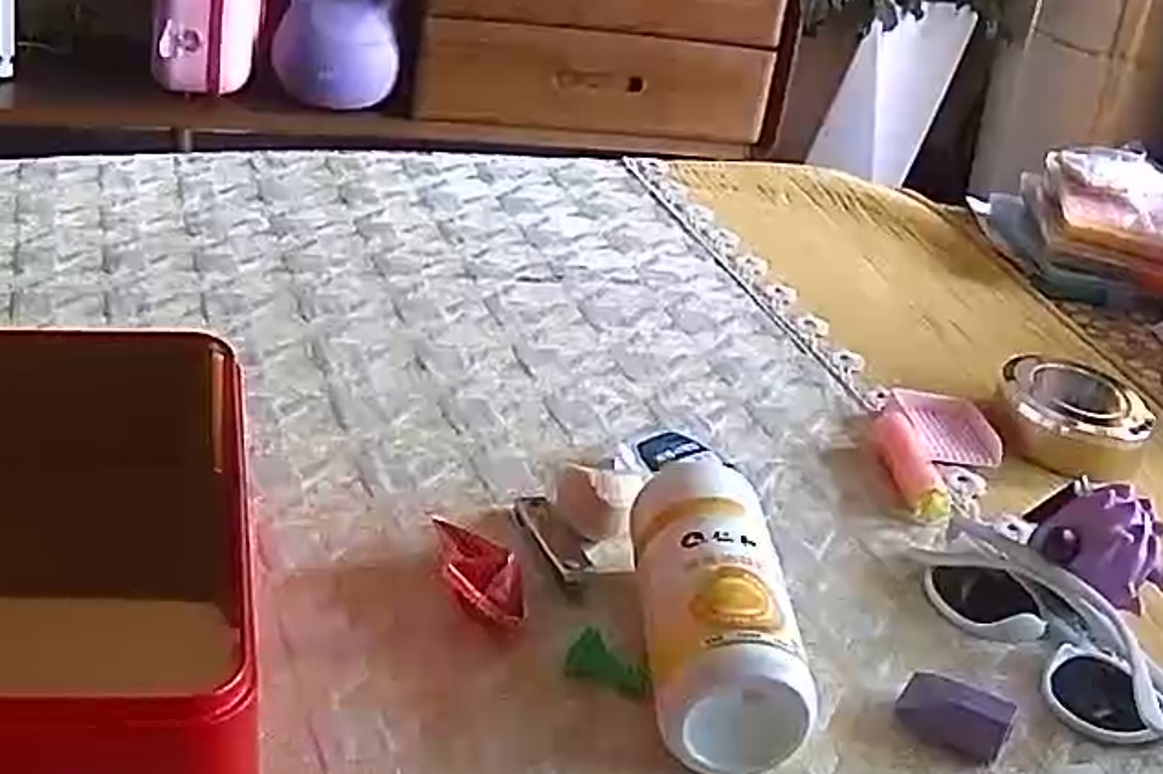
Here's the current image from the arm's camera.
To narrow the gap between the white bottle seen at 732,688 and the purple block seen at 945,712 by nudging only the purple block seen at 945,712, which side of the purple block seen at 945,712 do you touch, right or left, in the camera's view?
Right.
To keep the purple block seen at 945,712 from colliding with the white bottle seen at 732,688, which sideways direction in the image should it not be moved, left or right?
Left.
